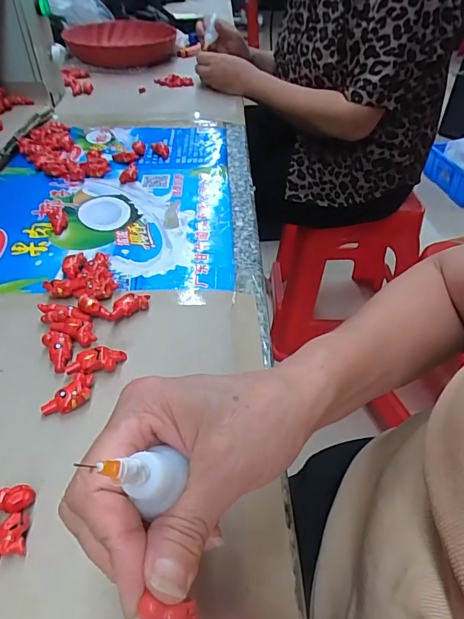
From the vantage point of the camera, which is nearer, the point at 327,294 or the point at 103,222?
the point at 103,222

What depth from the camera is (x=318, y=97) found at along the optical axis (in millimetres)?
748

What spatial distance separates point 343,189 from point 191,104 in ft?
1.146

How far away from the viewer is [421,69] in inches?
28.19

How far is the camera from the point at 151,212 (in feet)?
1.585

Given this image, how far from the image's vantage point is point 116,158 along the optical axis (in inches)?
23.03

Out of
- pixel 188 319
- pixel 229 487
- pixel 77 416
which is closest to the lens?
pixel 229 487

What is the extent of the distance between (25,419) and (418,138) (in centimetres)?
87.8

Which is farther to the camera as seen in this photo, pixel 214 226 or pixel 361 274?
pixel 361 274

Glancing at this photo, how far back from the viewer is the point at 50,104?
716 mm

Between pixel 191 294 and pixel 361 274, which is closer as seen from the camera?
pixel 191 294

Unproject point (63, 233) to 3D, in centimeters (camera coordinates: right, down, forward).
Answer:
(-17.7, -8.0, 45.0)

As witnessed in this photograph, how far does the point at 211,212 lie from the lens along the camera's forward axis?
0.486 meters

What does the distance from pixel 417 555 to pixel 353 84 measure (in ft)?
2.331

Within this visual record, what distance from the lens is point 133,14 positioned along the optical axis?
0.984m

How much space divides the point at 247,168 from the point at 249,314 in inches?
11.36

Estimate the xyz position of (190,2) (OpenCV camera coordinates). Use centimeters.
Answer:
(-15.9, -116.9, 163.2)

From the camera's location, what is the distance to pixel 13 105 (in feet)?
2.248

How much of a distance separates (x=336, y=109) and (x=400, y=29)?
0.143 m

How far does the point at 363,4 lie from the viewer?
681mm

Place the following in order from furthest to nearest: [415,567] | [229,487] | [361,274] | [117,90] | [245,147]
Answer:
[361,274], [117,90], [245,147], [415,567], [229,487]

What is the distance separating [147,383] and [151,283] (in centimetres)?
22.3

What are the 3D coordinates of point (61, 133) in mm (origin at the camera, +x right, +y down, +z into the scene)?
(-247, -254, 618)
